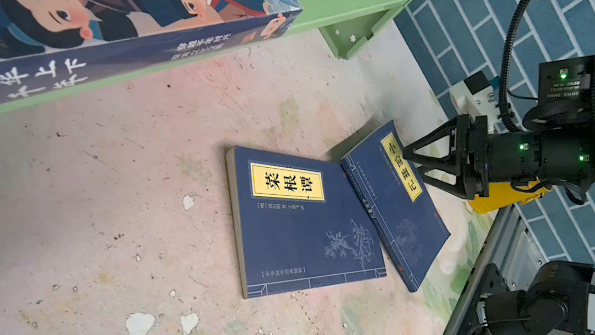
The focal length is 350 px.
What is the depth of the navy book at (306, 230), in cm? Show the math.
Physical size ≈ 12.9 cm
Edge pixels: (295, 157), (315, 287)
Size in the image = √((315 - 295)² + (287 - 157)²) = 132 px
Depth = focal length × physical size / size in the image = 350 × 12.9 / 132 = 34.2 cm
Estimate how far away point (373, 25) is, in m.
0.463
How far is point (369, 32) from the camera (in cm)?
46.9
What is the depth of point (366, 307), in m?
0.405
